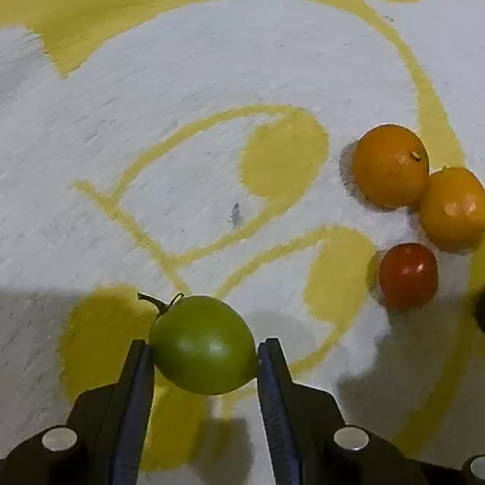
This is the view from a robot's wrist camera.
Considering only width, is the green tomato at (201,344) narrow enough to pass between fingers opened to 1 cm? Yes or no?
No.

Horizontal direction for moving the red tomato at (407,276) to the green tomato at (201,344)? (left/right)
Left.

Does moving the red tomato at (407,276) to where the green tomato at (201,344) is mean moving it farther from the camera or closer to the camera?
Closer.

